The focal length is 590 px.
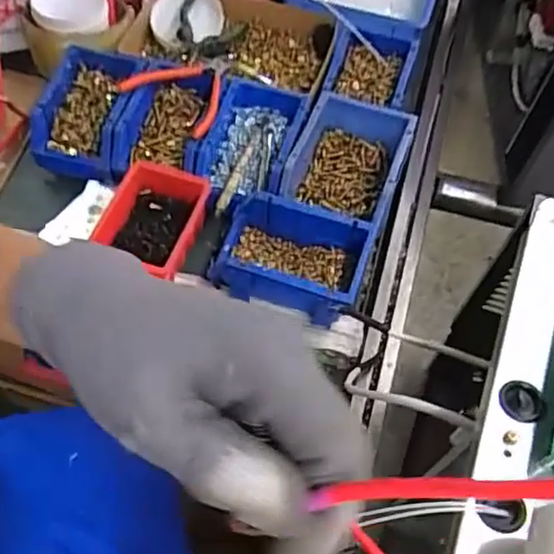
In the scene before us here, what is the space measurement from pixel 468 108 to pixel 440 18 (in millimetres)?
141

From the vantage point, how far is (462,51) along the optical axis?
40.76 inches

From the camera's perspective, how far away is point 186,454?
16.7 centimetres

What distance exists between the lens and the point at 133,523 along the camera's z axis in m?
0.466

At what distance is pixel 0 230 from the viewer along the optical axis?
0.880ft

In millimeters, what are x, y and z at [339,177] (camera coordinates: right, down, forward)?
(74, -114, 781)

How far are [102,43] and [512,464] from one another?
2.362 feet

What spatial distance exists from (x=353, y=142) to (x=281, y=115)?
0.320 ft

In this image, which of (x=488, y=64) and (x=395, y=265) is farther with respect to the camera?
(x=488, y=64)

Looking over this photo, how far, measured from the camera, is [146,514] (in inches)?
19.75

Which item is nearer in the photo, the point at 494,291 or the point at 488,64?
the point at 494,291

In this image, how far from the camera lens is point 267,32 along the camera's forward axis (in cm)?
90.2

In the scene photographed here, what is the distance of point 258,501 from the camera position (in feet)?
0.541

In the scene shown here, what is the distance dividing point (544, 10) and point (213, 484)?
842 mm

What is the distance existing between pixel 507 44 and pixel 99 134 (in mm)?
623

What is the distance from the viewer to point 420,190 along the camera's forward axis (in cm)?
84.7

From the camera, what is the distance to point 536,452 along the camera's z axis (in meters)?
0.369

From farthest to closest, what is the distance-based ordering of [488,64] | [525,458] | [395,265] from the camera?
1. [488,64]
2. [395,265]
3. [525,458]

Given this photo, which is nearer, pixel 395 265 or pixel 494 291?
pixel 494 291

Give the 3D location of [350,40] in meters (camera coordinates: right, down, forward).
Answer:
(0.093, -0.302, 0.870)

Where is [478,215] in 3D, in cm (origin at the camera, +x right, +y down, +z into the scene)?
(26.9, -7.2, 85.3)

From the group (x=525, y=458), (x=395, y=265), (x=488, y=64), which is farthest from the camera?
(x=488, y=64)

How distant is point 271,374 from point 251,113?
2.175 ft
